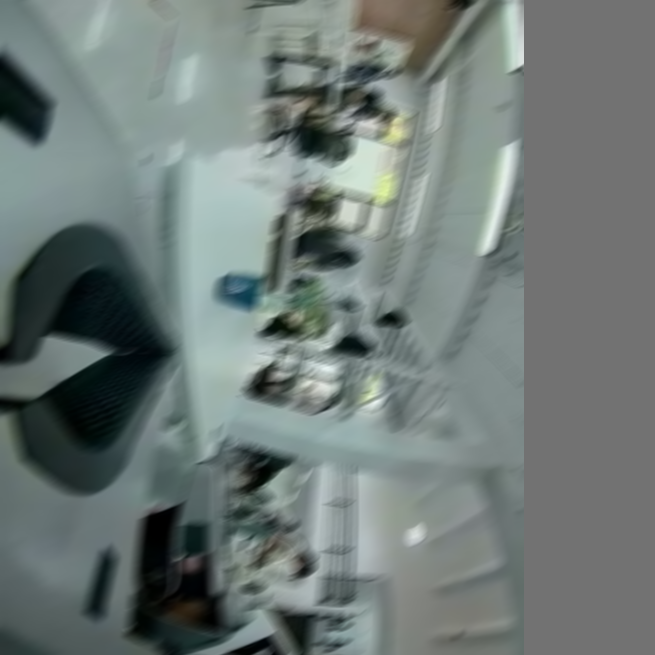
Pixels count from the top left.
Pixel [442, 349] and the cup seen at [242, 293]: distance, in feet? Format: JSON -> {"value_ft": 10}
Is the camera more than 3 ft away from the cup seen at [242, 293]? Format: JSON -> {"value": false}
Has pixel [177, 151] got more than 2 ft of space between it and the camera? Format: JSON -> {"value": true}
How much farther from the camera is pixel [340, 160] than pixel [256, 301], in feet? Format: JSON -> {"value_ft": 8}
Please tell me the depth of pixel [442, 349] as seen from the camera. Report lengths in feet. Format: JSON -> {"value_ft": 8}
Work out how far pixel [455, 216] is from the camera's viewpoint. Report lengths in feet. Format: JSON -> {"value_ft": 9}
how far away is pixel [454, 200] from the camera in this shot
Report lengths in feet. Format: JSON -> {"value_ft": 10}
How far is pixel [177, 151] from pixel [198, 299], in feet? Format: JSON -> {"value_ft": 5}
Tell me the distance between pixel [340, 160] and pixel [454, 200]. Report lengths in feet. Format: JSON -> {"value_ft": 7}
